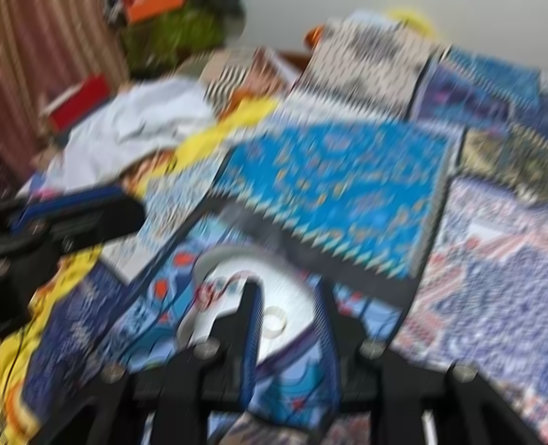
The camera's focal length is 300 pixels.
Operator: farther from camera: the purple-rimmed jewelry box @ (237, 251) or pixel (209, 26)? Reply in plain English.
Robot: Comparing pixel (209, 26) and the purple-rimmed jewelry box @ (237, 251), the more distant object is pixel (209, 26).
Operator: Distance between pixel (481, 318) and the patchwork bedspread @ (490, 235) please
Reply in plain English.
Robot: A straight line from pixel (481, 318) to the patchwork bedspread @ (490, 235) would be 11.2 centimetres long.
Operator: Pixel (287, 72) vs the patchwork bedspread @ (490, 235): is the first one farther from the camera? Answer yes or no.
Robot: yes
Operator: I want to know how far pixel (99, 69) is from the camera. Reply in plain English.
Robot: The depth at pixel (99, 69) is 136.6 centimetres.
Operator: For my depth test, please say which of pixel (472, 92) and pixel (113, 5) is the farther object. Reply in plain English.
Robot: In terms of distance to the camera, between pixel (472, 92) and pixel (113, 5) the larger belongs to pixel (113, 5).
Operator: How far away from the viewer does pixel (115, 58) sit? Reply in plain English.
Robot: The camera is separated from pixel (115, 58) by 138.1 centimetres.
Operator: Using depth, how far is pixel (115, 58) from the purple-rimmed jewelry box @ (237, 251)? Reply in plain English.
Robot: Measured point to point, pixel (115, 58) and the purple-rimmed jewelry box @ (237, 251) are 173.0 centimetres apart.
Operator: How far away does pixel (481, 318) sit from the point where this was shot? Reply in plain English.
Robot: In this image, the depth of pixel (481, 318) is roughly 15.4 centimetres.
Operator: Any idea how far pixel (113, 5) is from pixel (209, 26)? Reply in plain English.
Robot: Measured in 3D, the distance from pixel (113, 5) to pixel (209, 26) is 57.4 centimetres.
